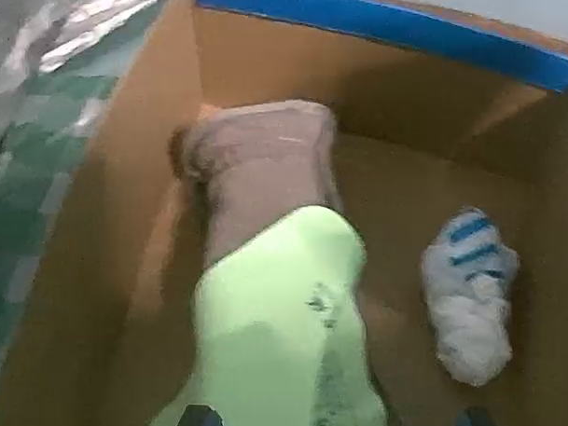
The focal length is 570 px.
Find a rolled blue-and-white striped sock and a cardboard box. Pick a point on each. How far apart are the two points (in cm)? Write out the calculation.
Rolled blue-and-white striped sock: pixel (474, 295), depth ≈ 27.5 cm
Cardboard box: pixel (385, 25), depth ≈ 27.3 cm
Offset across the image ≈ 14.4 cm
Depth offset = 27.5 − 27.3 = 0.2 cm
Total distance = √(offset across the image² + depth offset²) = √(14.4² + 0.2²) = 14.4 cm
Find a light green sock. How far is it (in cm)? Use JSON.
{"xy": [292, 370], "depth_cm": 21.8}
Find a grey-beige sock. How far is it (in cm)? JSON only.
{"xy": [264, 165], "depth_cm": 26.2}
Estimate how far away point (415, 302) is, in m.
0.316
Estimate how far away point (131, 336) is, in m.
0.291
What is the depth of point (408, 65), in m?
0.295
